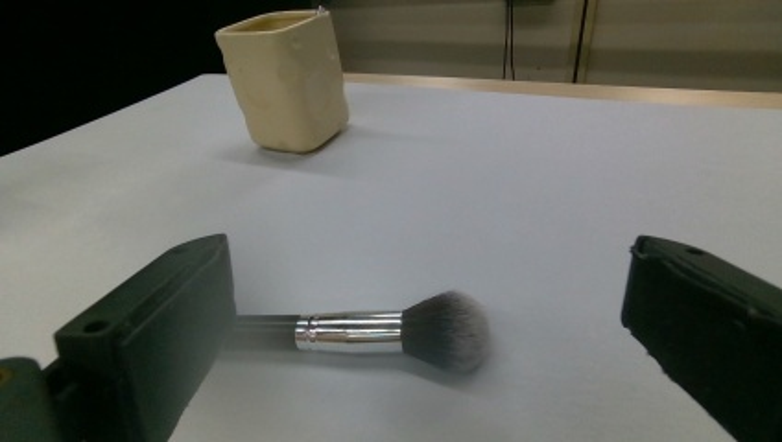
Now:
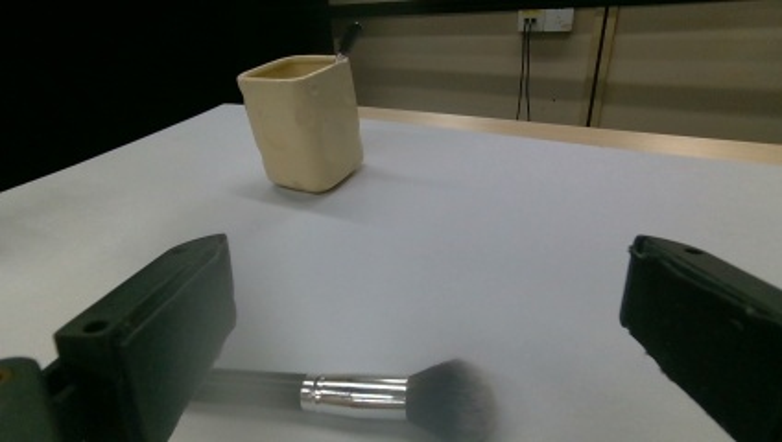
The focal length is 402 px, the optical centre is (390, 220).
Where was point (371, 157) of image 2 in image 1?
[357, 117]
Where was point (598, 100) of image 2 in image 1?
[582, 66]
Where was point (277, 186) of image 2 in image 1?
[262, 149]
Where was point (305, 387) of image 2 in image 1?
[299, 327]
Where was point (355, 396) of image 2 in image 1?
[350, 332]
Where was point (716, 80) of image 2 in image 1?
[698, 42]
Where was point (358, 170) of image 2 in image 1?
[344, 130]
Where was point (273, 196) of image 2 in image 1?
[259, 158]
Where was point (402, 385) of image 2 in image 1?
[397, 319]
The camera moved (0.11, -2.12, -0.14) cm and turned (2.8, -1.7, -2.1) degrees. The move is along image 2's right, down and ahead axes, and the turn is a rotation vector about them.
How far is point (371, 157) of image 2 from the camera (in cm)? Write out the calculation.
Match in image 1: (357, 117)
Lens distortion: small
Corrected for the turn = (357, 117) rotated by (-2.8, 1.7, 2.1) degrees = (373, 137)
Shift in y = 137 - 157 = -20 px
Pixels from centre = 137 - 220 = -83 px
Depth = (focal length * move down - pixels from centre * move ahead) / shift = (402 * (-2.12) - (-83) * (-0.14)) / (-20) = (-852.24 - 11.62) / (-20) = -863.86 / (-20) = 43.2 cm
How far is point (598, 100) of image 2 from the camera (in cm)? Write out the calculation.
Match in image 1: (582, 66)
Lens distortion: small
Corrected for the turn = (582, 66) rotated by (-2.8, 1.7, 2.1) degrees = (599, 93)
Shift in y = 93 - 100 = -7 px, too small to triangulate
Depth: about 133.9 cm
